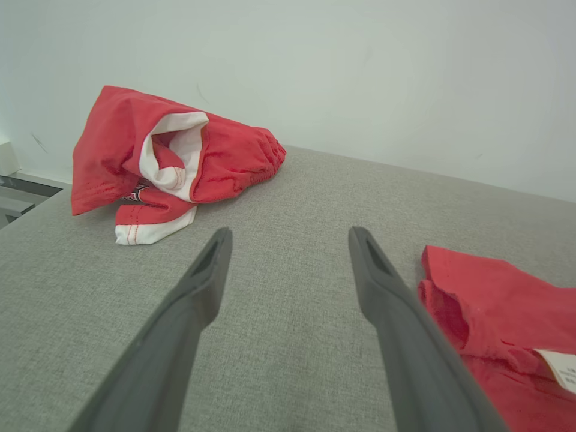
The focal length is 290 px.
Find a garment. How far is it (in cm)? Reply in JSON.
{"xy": [168, 156], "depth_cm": 25.1}
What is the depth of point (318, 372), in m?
0.176
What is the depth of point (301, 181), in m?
0.345
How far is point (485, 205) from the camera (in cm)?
34.8
